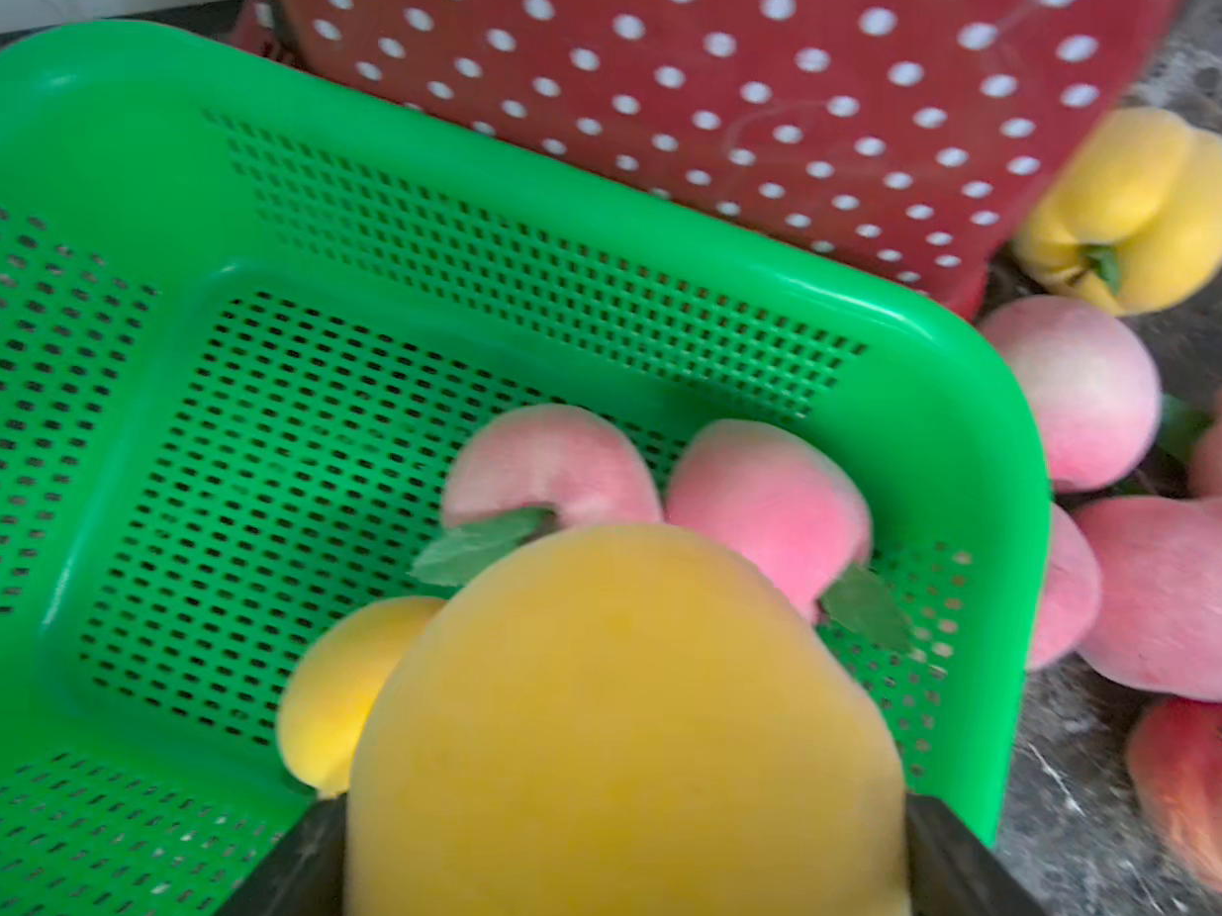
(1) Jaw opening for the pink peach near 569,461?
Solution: Approximately 33 millimetres
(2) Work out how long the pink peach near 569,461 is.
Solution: Approximately 66 millimetres
